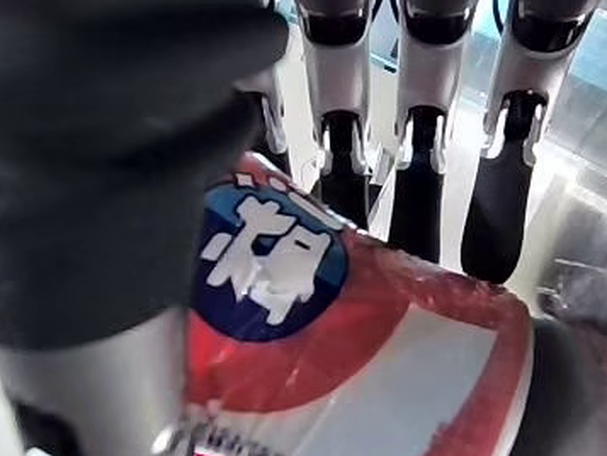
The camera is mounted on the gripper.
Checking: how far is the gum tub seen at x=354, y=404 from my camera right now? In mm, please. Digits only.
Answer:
91
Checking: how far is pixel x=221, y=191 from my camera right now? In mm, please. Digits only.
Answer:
100
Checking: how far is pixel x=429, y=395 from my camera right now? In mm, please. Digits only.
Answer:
92
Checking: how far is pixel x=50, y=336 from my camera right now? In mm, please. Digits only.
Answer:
65
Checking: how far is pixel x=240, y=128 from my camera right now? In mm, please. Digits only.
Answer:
65
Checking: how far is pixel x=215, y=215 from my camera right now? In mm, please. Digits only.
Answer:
96
